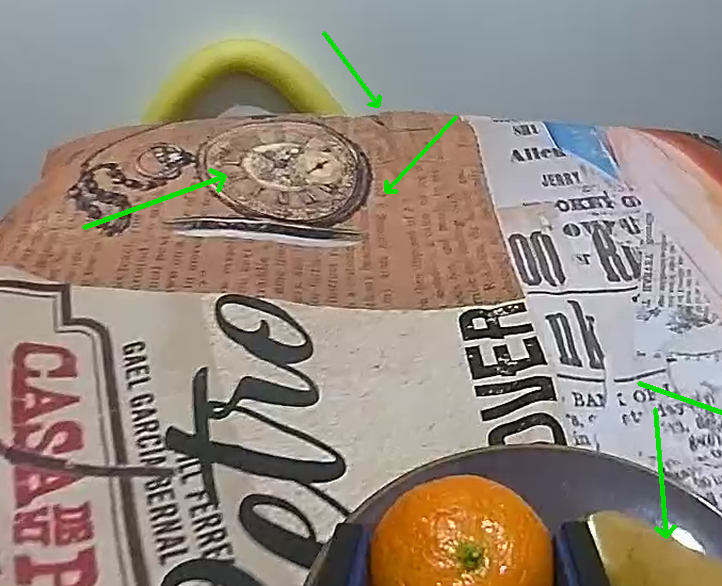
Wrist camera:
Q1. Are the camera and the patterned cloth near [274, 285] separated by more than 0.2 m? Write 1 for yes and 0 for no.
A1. 1

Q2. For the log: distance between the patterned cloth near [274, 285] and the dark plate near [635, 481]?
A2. 0.233 m

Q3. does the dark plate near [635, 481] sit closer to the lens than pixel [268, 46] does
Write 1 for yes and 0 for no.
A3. 1

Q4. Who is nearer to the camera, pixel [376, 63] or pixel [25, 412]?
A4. Pixel [25, 412]

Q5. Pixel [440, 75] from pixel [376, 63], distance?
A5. 0.127 m

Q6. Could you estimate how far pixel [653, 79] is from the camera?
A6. 1.260 m

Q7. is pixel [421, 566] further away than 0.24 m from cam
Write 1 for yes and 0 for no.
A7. 0

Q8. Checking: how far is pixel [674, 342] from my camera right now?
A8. 0.349 m

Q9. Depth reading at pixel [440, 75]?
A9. 1.224 m

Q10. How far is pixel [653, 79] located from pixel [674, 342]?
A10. 1.124 m

